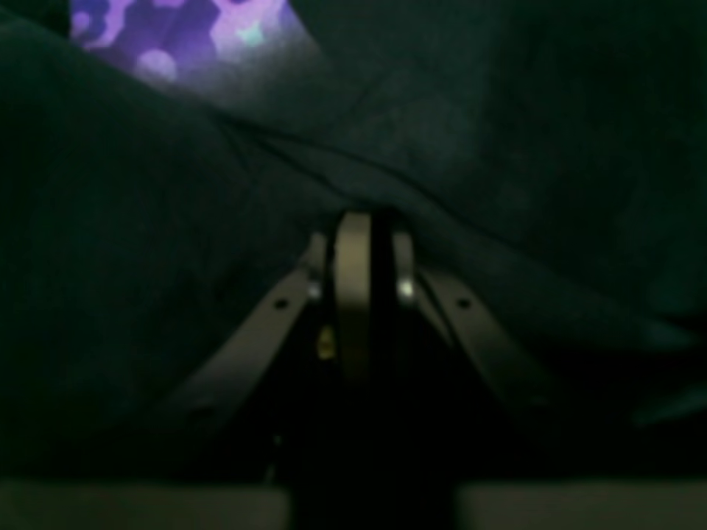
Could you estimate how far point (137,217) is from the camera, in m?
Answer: 0.120 meters
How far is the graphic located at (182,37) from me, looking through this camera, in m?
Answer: 0.114 meters
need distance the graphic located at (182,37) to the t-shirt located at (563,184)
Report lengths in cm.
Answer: 11.1 centimeters
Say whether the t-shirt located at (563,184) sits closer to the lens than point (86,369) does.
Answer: yes
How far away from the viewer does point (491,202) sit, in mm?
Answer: 106 millimeters
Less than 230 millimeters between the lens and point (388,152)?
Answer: yes
